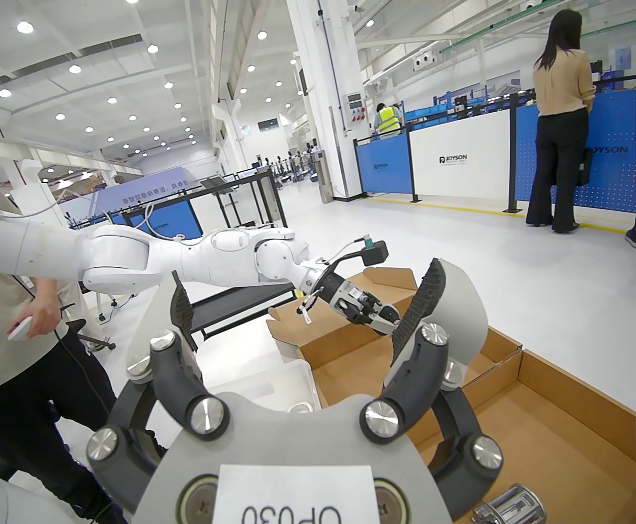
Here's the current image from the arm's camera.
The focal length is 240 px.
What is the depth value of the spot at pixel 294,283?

Around 0.452 meters.

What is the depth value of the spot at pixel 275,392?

Around 0.417 meters.

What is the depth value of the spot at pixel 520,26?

Around 3.490 meters.

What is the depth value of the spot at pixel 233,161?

Around 5.655 meters.

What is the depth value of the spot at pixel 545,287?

Around 1.473 meters.

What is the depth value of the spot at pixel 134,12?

Around 2.981 meters.

